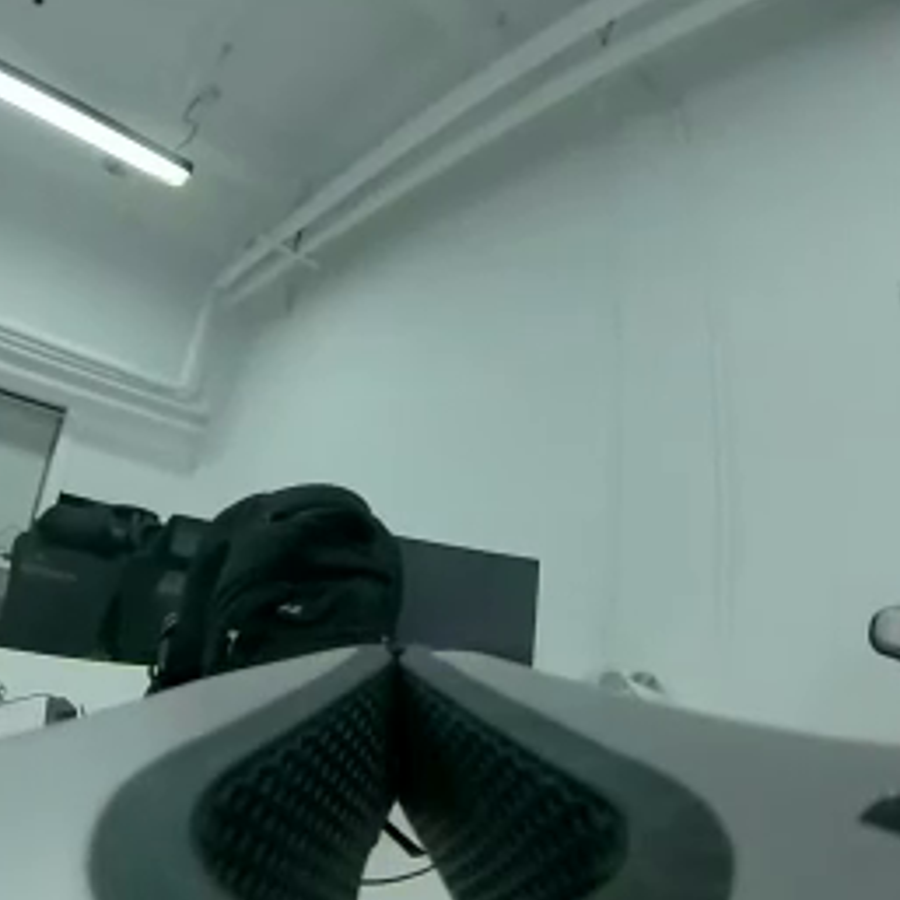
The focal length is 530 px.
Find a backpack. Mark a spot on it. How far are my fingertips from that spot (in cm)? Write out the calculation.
Where the fingertips would meet: at (413, 636), depth: about 11.0 cm
Backpack: at (285, 569), depth: about 64.1 cm
Forward = object depth - fingertip depth = 64.1 - 11.0 = 53.1 cm
Right of the fingertips: about -12.4 cm
Down from the fingertips: about 16.7 cm
Distance = sqrt(forward^2 + right^2 + down^2) = sqrt(53.1^2 + (-12.4)^2 + 16.7^2) = 57.0 cm
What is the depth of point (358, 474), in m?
2.246
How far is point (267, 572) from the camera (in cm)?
61.8
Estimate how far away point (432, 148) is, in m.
2.134
